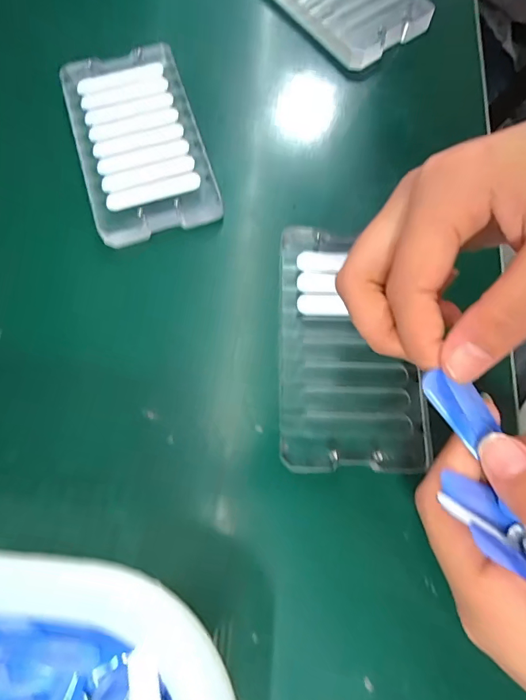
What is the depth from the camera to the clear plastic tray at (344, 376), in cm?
21.0
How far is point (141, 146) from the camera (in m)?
0.240
